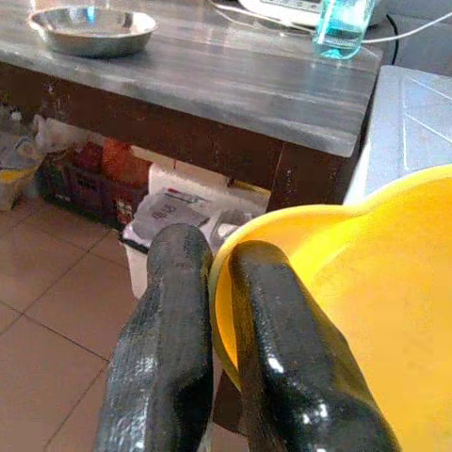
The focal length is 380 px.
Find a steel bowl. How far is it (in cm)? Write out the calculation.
Location: (92, 37)
Edges: (38, 31), (153, 31)
Size in the image = 153 - 38 = 115 px
True size: about 12.8 cm
Depth = focal length * true size / size in the image = 380 * 12.8 / 115 = 42.3 cm
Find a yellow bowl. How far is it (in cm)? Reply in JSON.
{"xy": [395, 266], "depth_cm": 12.9}
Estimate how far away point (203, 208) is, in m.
0.96
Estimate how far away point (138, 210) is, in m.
0.95
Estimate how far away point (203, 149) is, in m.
0.42
